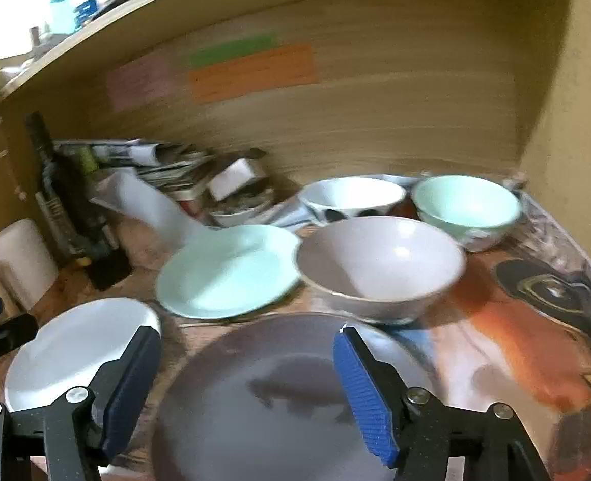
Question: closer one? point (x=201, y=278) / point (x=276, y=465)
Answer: Point (x=276, y=465).

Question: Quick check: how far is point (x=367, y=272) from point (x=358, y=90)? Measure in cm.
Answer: 26.6 centimetres.

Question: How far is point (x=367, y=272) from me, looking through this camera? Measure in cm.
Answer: 33.5 centimetres.

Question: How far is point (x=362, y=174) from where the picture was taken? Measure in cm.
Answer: 48.7 centimetres.

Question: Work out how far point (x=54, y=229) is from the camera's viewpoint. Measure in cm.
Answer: 42.3 centimetres.

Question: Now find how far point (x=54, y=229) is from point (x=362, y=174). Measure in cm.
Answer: 52.3 centimetres.

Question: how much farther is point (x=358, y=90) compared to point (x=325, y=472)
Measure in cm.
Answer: 26.5 centimetres.

